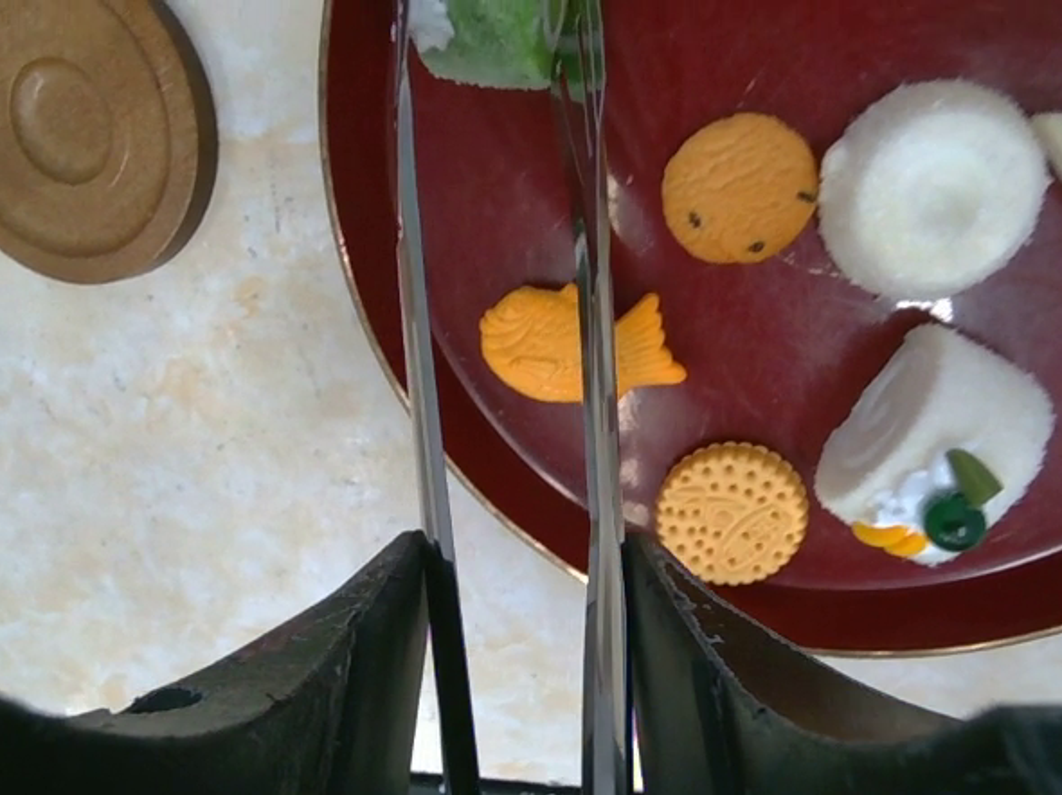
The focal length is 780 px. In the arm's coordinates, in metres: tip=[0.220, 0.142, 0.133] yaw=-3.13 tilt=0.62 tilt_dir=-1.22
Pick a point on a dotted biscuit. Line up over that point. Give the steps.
Dotted biscuit: at (729, 520)
Going straight down, the gripper lands at: (614, 403)
Error right in the image ≈ 0.040 m
Error up in the image ≈ -0.034 m
Image right, in the arm's axes = (cos(yaw), sin(yaw)) = (cos(-3.13), sin(-3.13)) = (-1.000, -0.012)
Image up, in the arm's axes = (-sin(yaw), cos(yaw)) = (0.012, -1.000)
Move = error right × image right + error up × image up = 0.040 × (-1.000, -0.012) + (-0.034) × (0.012, -1.000) = (-0.040, 0.034) m
Target = tip + move = (0.220, 0.142) + (-0.040, 0.034) = (0.180, 0.176) m
Length of the move = √((-0.040)² + 0.034²) = 0.052 m
Lined up already (within 0.02 m)? 0.052 ≥ 0.02, so no
